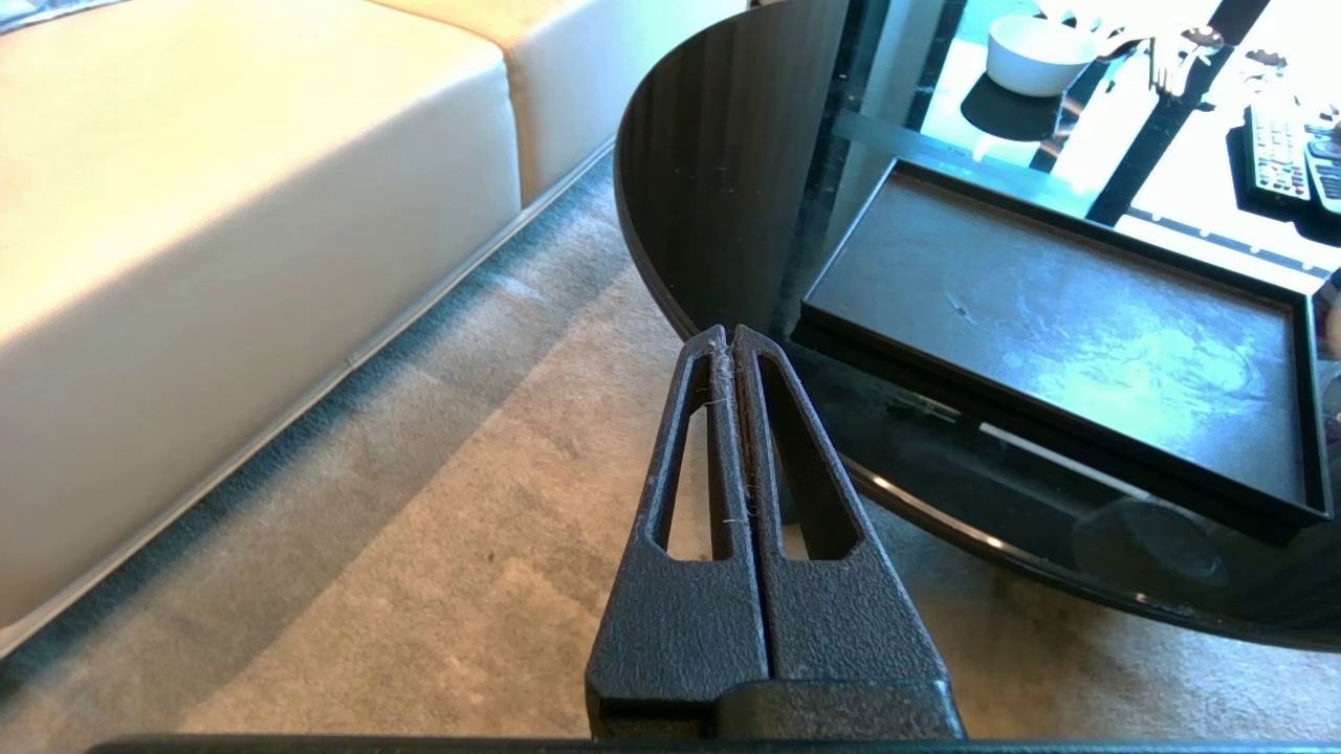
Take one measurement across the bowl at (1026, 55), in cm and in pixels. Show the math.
True span: about 10.8 cm
Edge pixels: (988, 51), (1087, 63)
Span in the image = sqrt((1087 - 988)^2 + (63 - 51)^2) = 100 px
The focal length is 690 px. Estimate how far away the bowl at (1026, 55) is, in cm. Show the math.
Depth = focal length * true span / span in the image = 690 * 10.8 / 100 = 74.5 cm
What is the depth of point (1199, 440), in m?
0.455
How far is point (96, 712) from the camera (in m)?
0.735
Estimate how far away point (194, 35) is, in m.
0.824
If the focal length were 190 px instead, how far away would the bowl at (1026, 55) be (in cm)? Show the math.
Depth = focal length * true span / span in the image = 190 * 10.8 / 100 = 20.5 cm
